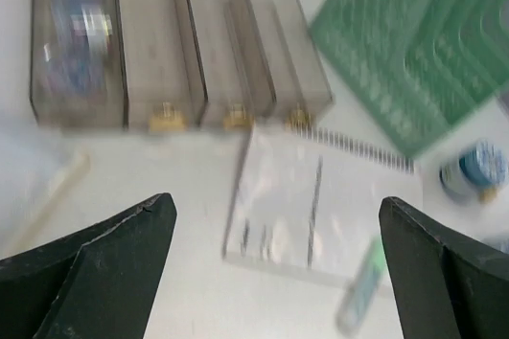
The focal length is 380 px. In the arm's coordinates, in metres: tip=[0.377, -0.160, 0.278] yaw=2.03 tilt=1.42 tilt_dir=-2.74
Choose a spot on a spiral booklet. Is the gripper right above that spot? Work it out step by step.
Spiral booklet: pixel (313, 186)
Spot straight below the gripper: (179, 304)
Gap right in the image ≈ 0.136 m
Gap up in the image ≈ 0.145 m
Image right, in the arm's axes = (cos(yaw), sin(yaw)) = (cos(2.03), sin(2.03)) = (-0.443, 0.896)
Image up, in the arm's axes = (-sin(yaw), cos(yaw)) = (-0.896, -0.443)
Move = gap right * image right + gap up * image up = 0.136 * (-0.443, 0.896) + 0.145 * (-0.896, -0.443) = (-0.190, 0.058) m
New position = tip + move = (0.377, -0.160) + (-0.190, 0.058) = (0.187, -0.102) m
Length of the move = sqrt((-0.190)^2 + 0.058^2) = 0.199 m
Lined up (within 0.02 m)? 0.199 >= 0.02, so no
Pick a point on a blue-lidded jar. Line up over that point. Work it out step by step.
Blue-lidded jar: pixel (480, 171)
Spot straight below the gripper: (179, 304)
Gap right in the image ≈ 0.361 m
Gap up in the image ≈ 0.185 m
Image right, in the arm's axes = (cos(yaw), sin(yaw)) = (cos(2.03), sin(2.03)) = (-0.443, 0.896)
Image up, in the arm's axes = (-sin(yaw), cos(yaw)) = (-0.896, -0.443)
Move = gap right * image right + gap up * image up = 0.361 * (-0.443, 0.896) + 0.185 * (-0.896, -0.443) = (-0.326, 0.242) m
New position = tip + move = (0.377, -0.160) + (-0.326, 0.242) = (0.051, 0.082) m
Length of the move = sqrt((-0.326)^2 + 0.242^2) = 0.406 m
Already lined up (within 0.02 m)? 0.406 >= 0.02, so no
